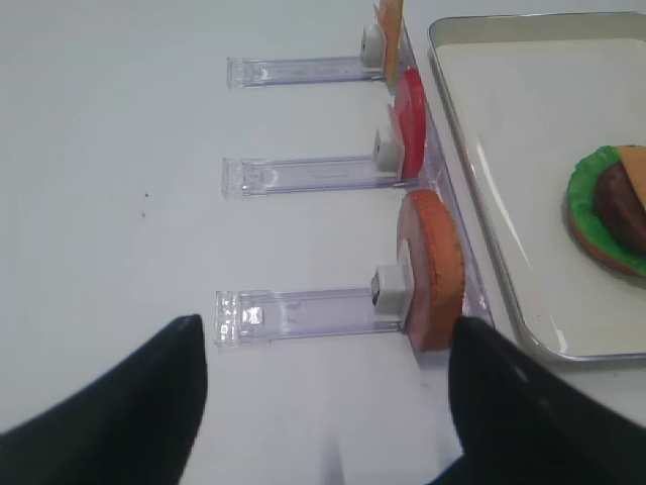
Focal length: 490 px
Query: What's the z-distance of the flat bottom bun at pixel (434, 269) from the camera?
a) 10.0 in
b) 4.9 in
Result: a
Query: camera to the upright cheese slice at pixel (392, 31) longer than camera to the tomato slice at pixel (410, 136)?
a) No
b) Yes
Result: b
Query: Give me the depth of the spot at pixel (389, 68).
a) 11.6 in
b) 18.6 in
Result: b
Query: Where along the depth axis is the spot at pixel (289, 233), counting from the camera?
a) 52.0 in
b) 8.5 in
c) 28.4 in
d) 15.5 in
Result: d
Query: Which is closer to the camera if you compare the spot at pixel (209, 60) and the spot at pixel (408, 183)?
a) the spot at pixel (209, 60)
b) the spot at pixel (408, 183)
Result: b
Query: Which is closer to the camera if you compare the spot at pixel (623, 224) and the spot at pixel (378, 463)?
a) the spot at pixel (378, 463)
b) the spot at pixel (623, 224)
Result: a
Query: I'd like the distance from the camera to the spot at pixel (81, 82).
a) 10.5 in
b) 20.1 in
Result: b
